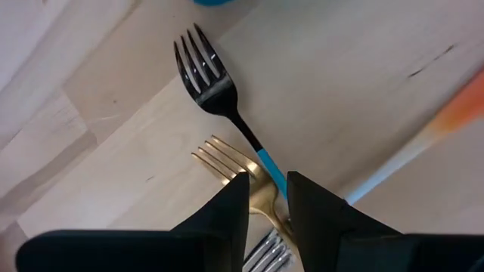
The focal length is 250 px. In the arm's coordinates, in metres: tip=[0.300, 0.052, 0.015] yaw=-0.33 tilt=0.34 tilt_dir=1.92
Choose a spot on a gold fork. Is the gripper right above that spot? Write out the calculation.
Gold fork: at (226, 158)
Going straight down, the gripper lands at: (272, 170)
Error right in the image ≈ -0.026 m
Error up in the image ≈ 0.005 m
Image right, in the arm's axes = (cos(yaw), sin(yaw)) = (cos(-0.33), sin(-0.33)) = (0.946, -0.324)
Image up, in the arm's axes = (-sin(yaw), cos(yaw)) = (0.324, 0.946)
Move = error right × image right + error up × image up = -0.026 × (0.946, -0.324) + 0.005 × (0.324, 0.946) = (-0.023, 0.013) m
Goal = tip + move = (0.300, 0.052) + (-0.023, 0.013) = (0.277, 0.065) m
Distance to move = √((-0.023)² + 0.013²) = 0.026 m
Lined up (within 0.02 m)? 0.026 ≥ 0.02, so no
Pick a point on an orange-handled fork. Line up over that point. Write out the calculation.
Orange-handled fork: at (446, 120)
Going straight down, the gripper lands at: (272, 170)
Error right in the image ≈ 0.080 m
Error up in the image ≈ 0.026 m
Image right, in the arm's axes = (cos(yaw), sin(yaw)) = (cos(-0.33), sin(-0.33)) = (0.946, -0.324)
Image up, in the arm's axes = (-sin(yaw), cos(yaw)) = (0.324, 0.946)
Move = error right × image right + error up × image up = 0.080 × (0.946, -0.324) + 0.026 × (0.324, 0.946) = (0.084, -0.001) m
Goal = tip + move = (0.300, 0.052) + (0.084, -0.001) = (0.384, 0.051) m
Distance to move = √(0.084² + (-0.001)²) = 0.084 m
Lined up already (within 0.02 m)? 0.084 ≥ 0.02, so no
